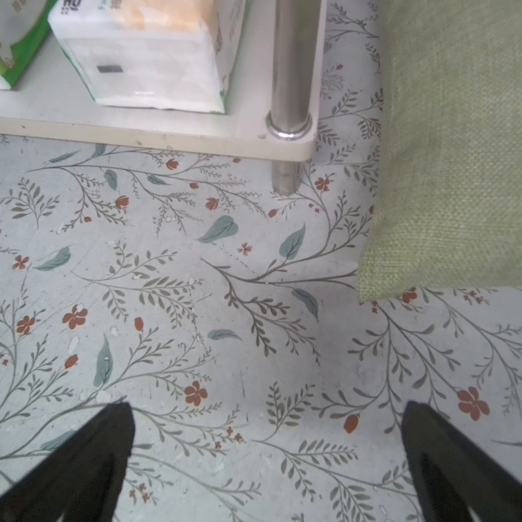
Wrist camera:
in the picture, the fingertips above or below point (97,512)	Above.
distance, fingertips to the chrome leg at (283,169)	6.9 inches.
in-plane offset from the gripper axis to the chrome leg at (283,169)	0.5 inches right and 1.7 inches up.
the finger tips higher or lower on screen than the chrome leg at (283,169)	Lower.
